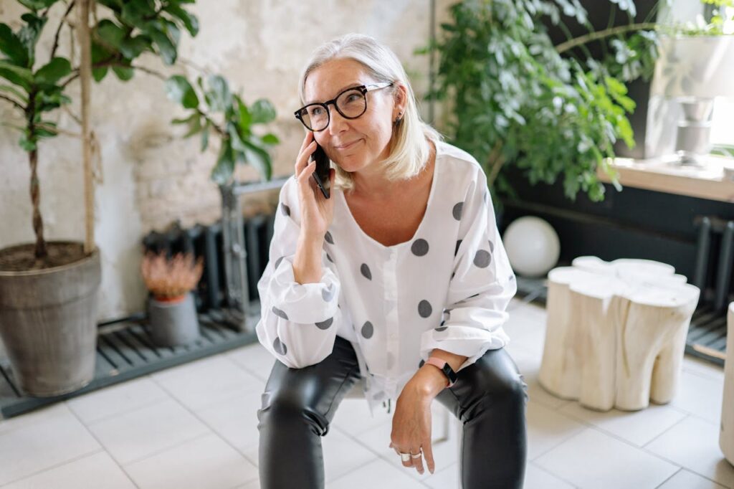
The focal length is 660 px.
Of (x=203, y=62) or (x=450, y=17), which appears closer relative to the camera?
(x=203, y=62)

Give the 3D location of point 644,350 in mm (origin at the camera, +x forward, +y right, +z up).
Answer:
(2281, 958, -366)

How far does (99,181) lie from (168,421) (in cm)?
93

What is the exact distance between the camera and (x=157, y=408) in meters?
2.47

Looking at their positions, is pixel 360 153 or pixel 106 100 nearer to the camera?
pixel 360 153

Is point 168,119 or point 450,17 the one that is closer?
point 168,119

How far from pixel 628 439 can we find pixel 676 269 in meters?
1.40

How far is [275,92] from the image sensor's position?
10.8 feet

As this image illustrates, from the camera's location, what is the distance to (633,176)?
10.6ft

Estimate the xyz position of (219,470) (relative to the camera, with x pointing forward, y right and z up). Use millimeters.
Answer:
(2068, -462, -709)

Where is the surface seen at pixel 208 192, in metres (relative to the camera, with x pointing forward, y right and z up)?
(3.24, -0.78, 0.26)

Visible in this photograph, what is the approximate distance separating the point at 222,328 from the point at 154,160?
83cm

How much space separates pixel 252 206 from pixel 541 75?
1.56 meters

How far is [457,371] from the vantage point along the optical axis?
1538mm

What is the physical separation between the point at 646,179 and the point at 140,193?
239cm

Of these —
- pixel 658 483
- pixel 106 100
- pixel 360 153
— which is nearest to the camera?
pixel 360 153

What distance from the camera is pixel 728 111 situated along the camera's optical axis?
3.24 meters

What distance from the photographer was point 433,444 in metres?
2.17

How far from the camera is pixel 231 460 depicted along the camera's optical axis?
212 centimetres

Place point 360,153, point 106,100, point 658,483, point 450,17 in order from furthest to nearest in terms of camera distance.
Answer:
point 450,17, point 106,100, point 658,483, point 360,153

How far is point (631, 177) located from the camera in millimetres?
3254

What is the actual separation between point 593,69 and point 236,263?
2.05m

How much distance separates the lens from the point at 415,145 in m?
1.60
